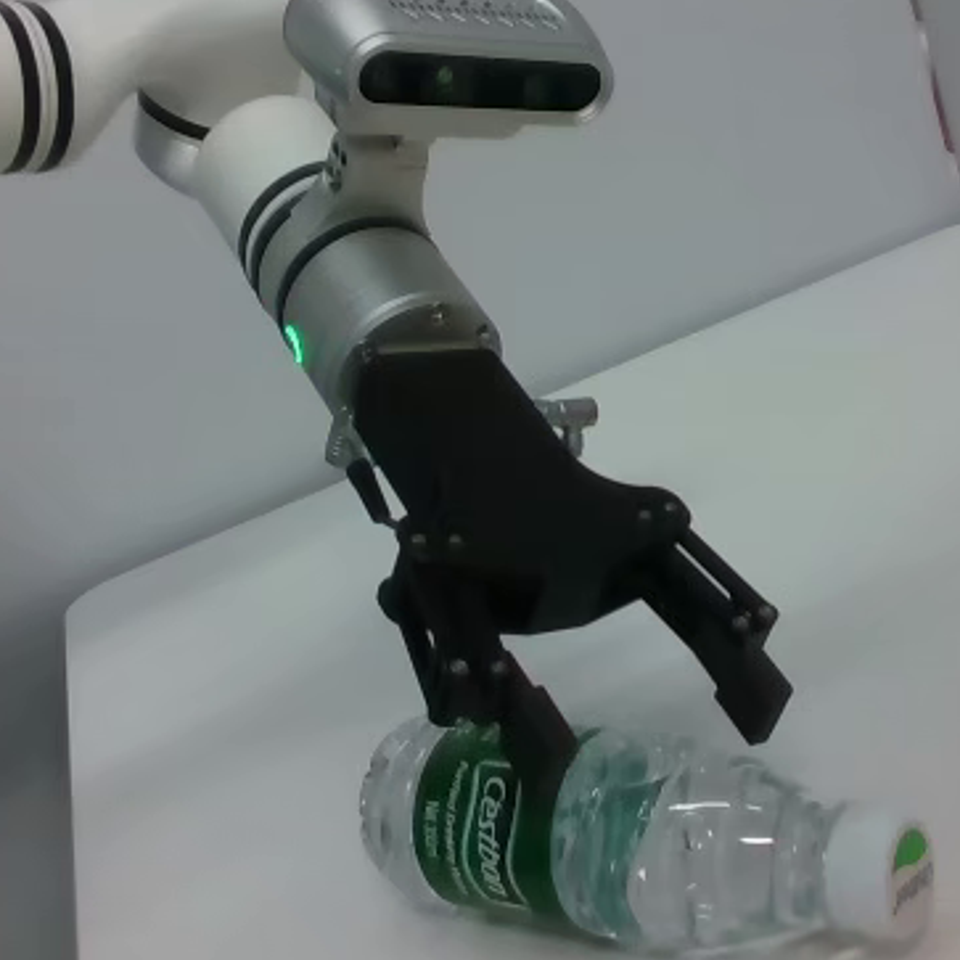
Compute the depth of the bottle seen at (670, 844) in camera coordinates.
The distance between the lens and the bottle seen at (670, 844) is 17.5 inches.

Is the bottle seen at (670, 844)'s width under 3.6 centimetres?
Nope.

